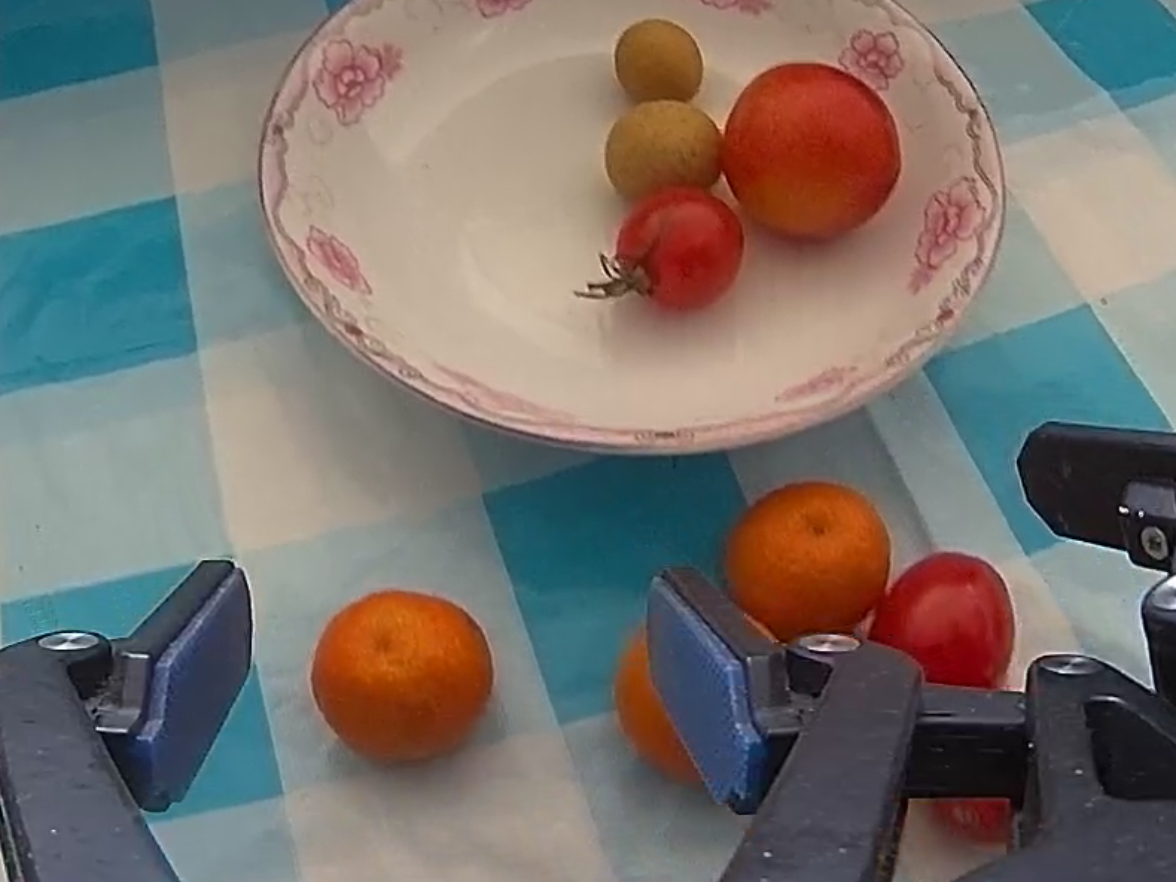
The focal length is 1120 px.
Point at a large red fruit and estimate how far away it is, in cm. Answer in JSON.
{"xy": [810, 136], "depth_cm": 25.2}
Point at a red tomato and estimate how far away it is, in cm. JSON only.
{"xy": [943, 614], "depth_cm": 19.7}
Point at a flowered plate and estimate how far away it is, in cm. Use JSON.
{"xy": [438, 204], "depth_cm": 29.2}
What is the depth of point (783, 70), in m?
0.26
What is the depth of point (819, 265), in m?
0.27
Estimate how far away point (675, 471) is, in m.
0.25
